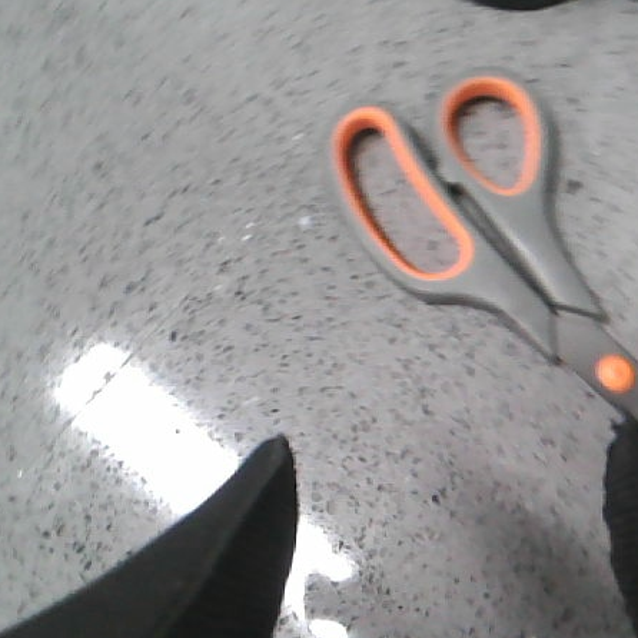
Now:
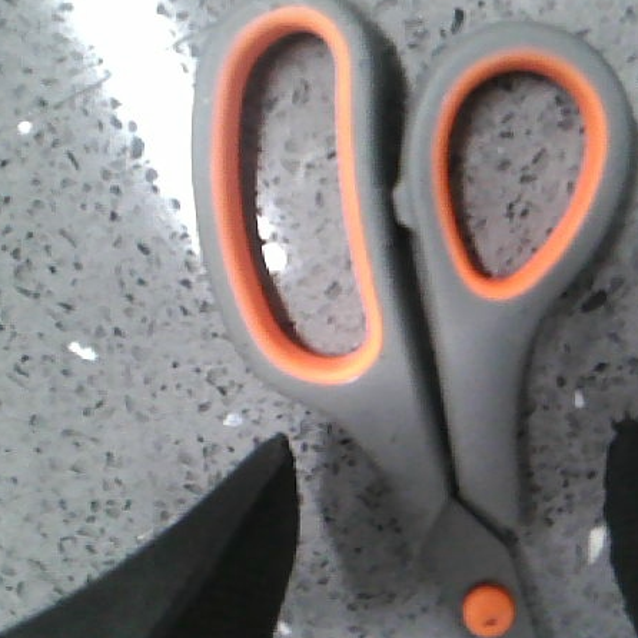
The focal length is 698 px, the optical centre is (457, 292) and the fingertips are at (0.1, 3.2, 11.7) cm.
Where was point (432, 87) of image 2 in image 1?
[434, 117]
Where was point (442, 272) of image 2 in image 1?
[482, 193]
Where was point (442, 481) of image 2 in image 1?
[542, 301]
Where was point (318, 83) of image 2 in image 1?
[378, 153]
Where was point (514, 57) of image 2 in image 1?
[466, 86]
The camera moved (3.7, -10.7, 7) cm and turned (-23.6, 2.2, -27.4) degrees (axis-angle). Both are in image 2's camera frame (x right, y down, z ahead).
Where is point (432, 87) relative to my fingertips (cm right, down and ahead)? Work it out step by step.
Same point in image 1: (434, 117)
Lens distortion: small
Corrected for the turn = (434, 117) rotated by (23.6, -2.2, 27.4) degrees = (580, -229)
Shift in y = -229 - 87 = -316 px
Pixels from centre = -229 - 292 = -521 px
Depth = (focal length · move down - pixels from centre · move ahead) / shift = (698 · (-10.7) - (-521) · 7) / (-316) = (-7468.6 - (-3647)) / (-316) = -3821.6 / (-316) = 12.1 cm
Right of the camera = (x - centre x) · depth / focal length = (432 - 457) · 12.1 / 698 = -0.4 cm
Down from the camera = (y - centre y) · depth / focal length = (87 - 292) · 12.1 / 698 = -3.6 cm
Offset = (right, down, depth) - fingertips = (-0.4, -3.6, 12.1) - (0.1, 3.2, 11.7) = (-0.5, -6.8, 0.4) cm
Between the fingers? no
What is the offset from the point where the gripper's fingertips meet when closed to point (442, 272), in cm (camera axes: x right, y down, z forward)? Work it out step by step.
Same point in image 1: (482, 193)
Lens distortion: small
Corrected for the turn = (482, 193) rotated by (23.6, -2.2, 27.4) degrees = (582, -104)
Shift in y = -104 - 272 = -376 px
Pixels from centre = -104 - 292 = -396 px
Depth = (focal length · move down - pixels from centre · move ahead) / shift = (698 · (-10.7) - (-396) · 7) / (-376) = (-7468.6 - (-2772)) / (-376) = -4696.6 / (-376) = 12.5 cm
Right of the camera = (x - centre x) · depth / focal length = (442 - 457) · 12.5 / 698 = -0.3 cm
Down from the camera = (y - centre y) · depth / focal length = (272 - 292) · 12.5 / 698 = -0.4 cm
Offset = (right, down, depth) - fingertips = (-0.3, -0.4, 12.5) - (0.1, 3.2, 11.7) = (-0.4, -3.6, 0.8) cm
Between the fingers? no
